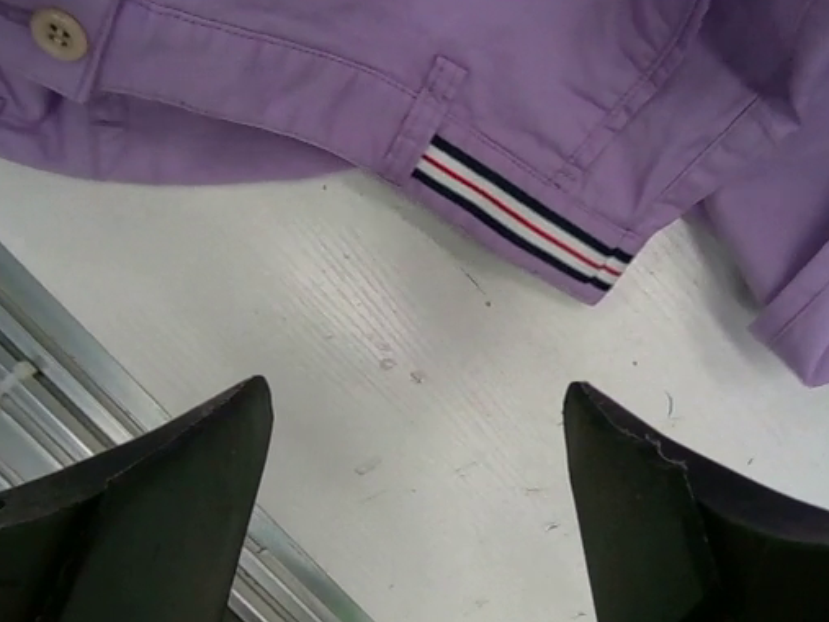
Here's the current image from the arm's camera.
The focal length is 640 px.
To bring the pale button located at 56,30 and the gripper together by moving only the gripper, which way should it go in the camera view: left or right? left
Should a rope on the fabric located at 558,85 be pulled rightwards to centre it in the frame? no
If the pale button located at 56,30 were slid straight up to the top edge of the photo, would it still be in the right half? no
